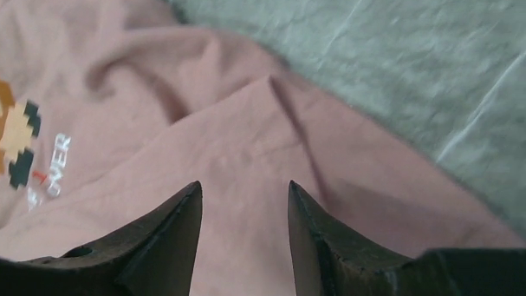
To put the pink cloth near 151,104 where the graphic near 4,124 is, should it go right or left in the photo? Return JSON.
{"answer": "left"}

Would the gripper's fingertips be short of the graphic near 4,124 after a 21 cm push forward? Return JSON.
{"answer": false}

